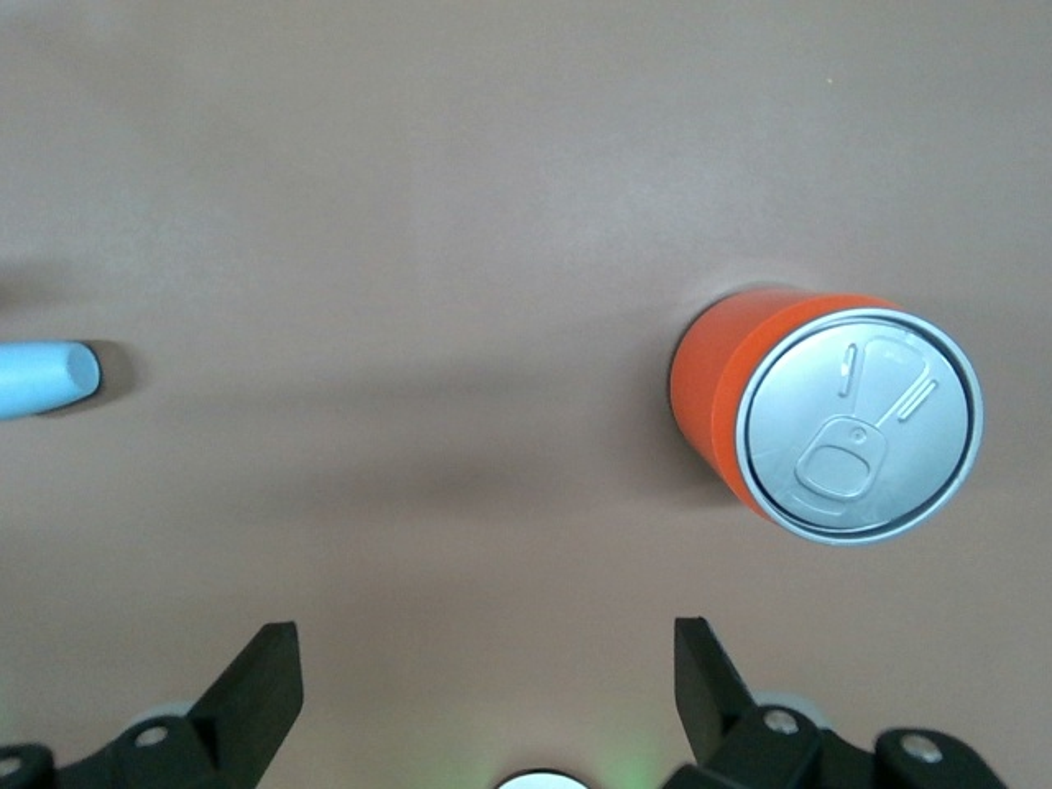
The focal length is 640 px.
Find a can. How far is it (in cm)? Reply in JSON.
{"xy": [830, 406], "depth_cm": 42.6}
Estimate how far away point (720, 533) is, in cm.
65.8
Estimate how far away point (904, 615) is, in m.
0.666
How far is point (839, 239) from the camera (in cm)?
59.6
